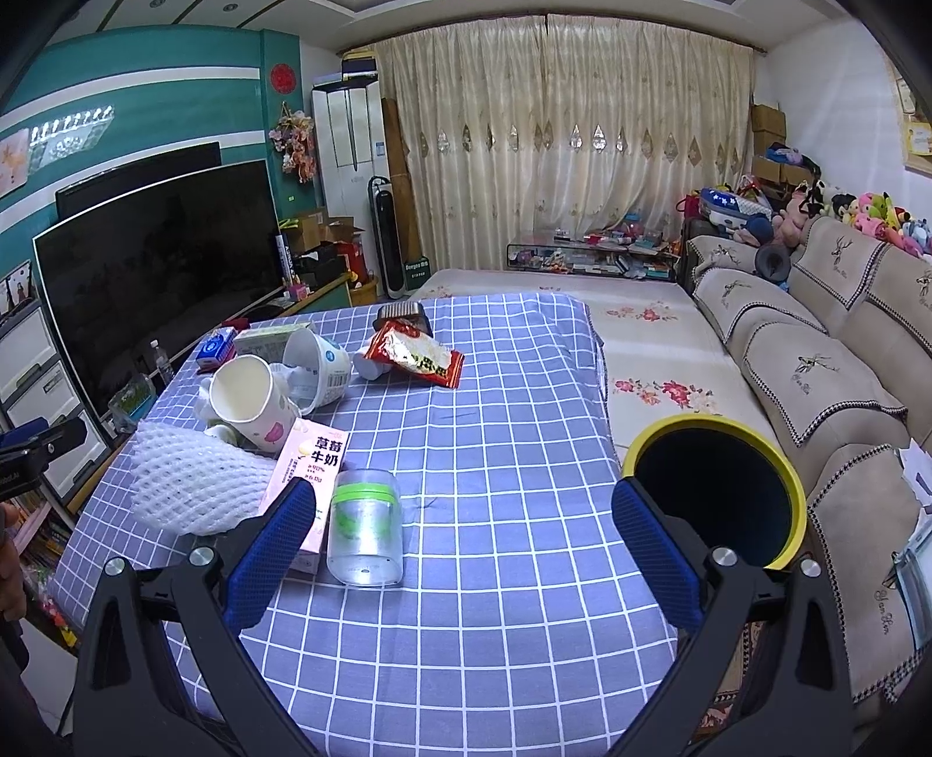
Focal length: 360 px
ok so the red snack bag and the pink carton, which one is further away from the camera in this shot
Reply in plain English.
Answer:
That's the red snack bag.
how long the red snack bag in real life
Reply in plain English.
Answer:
Looks like 110 mm.
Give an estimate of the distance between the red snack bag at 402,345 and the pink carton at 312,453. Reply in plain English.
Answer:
About 182 mm.
